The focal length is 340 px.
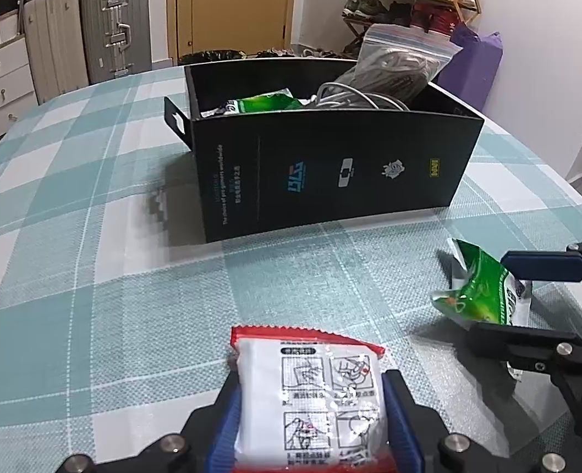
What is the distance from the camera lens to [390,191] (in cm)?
20.7

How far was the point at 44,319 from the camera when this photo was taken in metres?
0.143

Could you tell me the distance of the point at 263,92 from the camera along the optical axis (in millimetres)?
253

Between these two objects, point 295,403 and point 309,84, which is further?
point 309,84

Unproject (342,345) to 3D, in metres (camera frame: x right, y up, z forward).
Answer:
(0.019, -0.039, 0.117)

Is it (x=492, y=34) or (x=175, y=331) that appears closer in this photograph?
(x=175, y=331)

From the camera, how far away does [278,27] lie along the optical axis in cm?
227.2

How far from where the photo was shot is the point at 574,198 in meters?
0.291

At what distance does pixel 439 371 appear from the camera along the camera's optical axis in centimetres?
13.7

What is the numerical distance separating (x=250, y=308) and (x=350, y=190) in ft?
0.299

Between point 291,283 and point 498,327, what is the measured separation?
0.342 feet

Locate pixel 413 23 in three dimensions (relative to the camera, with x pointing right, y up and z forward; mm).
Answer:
(516, 987, 1229)

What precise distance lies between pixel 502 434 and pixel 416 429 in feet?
0.267

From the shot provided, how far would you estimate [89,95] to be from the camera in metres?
0.417

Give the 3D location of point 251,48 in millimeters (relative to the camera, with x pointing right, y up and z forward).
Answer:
(-320, 1464, 2308)

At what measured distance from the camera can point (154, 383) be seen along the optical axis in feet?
0.413

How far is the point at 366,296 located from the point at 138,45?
1872 mm

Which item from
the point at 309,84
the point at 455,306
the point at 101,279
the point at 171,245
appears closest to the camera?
the point at 455,306

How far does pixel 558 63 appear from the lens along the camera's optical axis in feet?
3.002

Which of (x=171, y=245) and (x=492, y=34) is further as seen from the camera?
(x=492, y=34)

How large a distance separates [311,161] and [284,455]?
0.451 feet

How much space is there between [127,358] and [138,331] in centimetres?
1.5

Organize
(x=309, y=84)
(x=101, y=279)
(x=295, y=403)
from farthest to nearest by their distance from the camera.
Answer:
1. (x=309, y=84)
2. (x=101, y=279)
3. (x=295, y=403)
